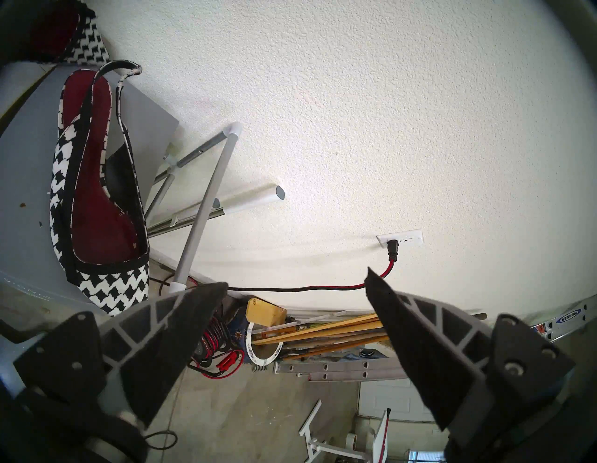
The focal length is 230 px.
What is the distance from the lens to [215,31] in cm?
25.2

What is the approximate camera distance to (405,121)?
0.324m

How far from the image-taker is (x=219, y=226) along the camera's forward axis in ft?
2.232

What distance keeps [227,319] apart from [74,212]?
133.2cm

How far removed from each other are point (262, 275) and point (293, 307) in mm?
560

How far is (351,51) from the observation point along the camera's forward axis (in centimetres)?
25.7

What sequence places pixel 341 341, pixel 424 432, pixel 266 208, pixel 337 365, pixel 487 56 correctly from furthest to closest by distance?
1. pixel 424 432
2. pixel 337 365
3. pixel 341 341
4. pixel 266 208
5. pixel 487 56

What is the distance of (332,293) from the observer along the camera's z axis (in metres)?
1.068

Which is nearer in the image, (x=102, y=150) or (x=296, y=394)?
(x=102, y=150)

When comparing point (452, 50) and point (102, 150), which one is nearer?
point (102, 150)

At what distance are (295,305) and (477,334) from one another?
139.0cm

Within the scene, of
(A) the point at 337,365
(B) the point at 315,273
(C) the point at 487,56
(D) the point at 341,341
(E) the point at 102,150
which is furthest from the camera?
(A) the point at 337,365

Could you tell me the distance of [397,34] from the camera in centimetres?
22.8

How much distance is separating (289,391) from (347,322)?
122.0cm

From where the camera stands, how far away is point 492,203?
424mm

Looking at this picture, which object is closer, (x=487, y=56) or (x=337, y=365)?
(x=487, y=56)

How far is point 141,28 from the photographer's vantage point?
0.243m

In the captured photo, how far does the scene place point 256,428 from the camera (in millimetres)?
1527

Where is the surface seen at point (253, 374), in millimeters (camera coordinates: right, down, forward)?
(-313, 1116, 1614)

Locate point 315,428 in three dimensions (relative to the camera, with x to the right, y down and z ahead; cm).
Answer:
(22.2, 220.7, 217.3)

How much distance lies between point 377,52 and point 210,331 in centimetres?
129.3

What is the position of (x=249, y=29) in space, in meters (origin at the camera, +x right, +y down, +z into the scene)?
(-0.057, -0.246, 0.249)
